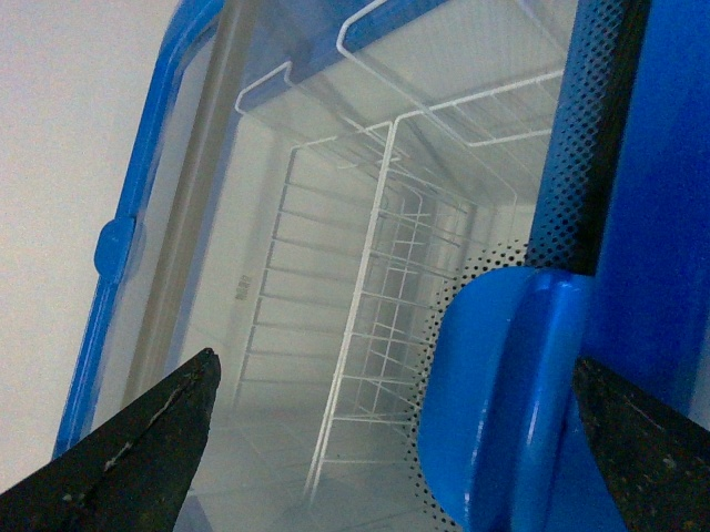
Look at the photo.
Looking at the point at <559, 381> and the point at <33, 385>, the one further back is the point at <33, 385>.
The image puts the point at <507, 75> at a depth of 298 mm.
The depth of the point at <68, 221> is 537 mm.
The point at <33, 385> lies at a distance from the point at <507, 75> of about 606 mm.
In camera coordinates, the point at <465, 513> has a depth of 102 mm.
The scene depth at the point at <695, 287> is 94 mm.
